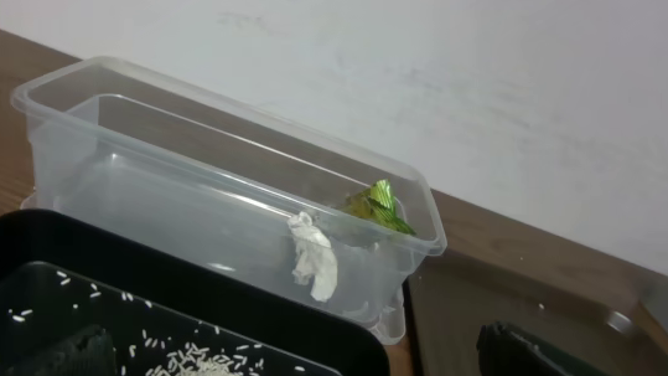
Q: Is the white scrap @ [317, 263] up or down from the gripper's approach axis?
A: down
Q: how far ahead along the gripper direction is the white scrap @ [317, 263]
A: 17.7 cm
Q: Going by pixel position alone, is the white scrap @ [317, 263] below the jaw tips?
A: no
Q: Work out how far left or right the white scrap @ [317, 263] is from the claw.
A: right: 1.7 cm
